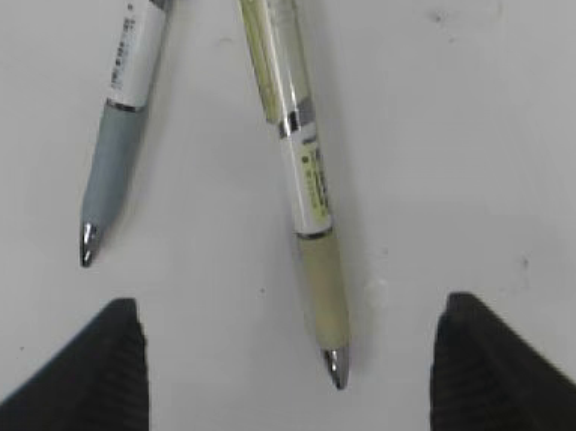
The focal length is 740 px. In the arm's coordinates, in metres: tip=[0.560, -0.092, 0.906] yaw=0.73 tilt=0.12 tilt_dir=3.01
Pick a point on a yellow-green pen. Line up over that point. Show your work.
Yellow-green pen: pixel (294, 149)
Going straight down, the gripper lands at: (308, 129)
Error right in the picture ≈ -0.004 m
Error up in the picture ≈ -0.006 m
Picture right, in the arm's axes = (cos(yaw), sin(yaw)) = (cos(0.73), sin(0.73)) = (0.745, 0.667)
Picture up, in the arm's axes = (-sin(yaw), cos(yaw)) = (-0.667, 0.745)
Move = error right × picture right + error up × picture up = -0.004 × (0.745, 0.667) + (-0.006) × (-0.667, 0.745) = (0.001, -0.007) m
Target = tip + move = (0.560, -0.092) + (0.001, -0.007) = (0.561, -0.099) m
Distance to move = √(0.001² + (-0.007)²) = 0.007 m
Lined up before the move (within 0.02 m)? 0.007 < 0.02, so yes
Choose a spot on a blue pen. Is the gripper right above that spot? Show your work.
Blue pen: pixel (143, 41)
Going straight down, the gripper lands at: (308, 129)
Error right in the picture ≈ -0.048 m
Error up in the picture ≈ 0.026 m
Picture right, in the arm's axes = (cos(yaw), sin(yaw)) = (cos(0.73), sin(0.73)) = (0.745, 0.667)
Picture up, in the arm's axes = (-sin(yaw), cos(yaw)) = (-0.667, 0.745)
Move = error right × picture right + error up × picture up = -0.048 × (0.745, 0.667) + 0.026 × (-0.667, 0.745) = (-0.053, -0.013) m
Target = tip + move = (0.560, -0.092) + (-0.053, -0.013) = (0.507, -0.105) m
Distance to move = √((-0.053)² + (-0.013)²) = 0.055 m
Lined up (within 0.02 m)? 0.055 ≥ 0.02, so no
